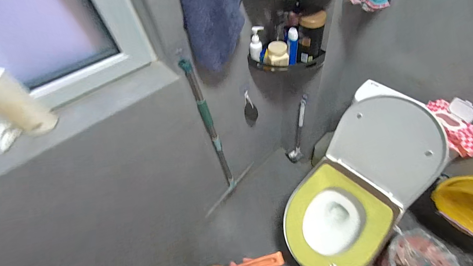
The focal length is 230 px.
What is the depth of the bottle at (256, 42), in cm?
80.1
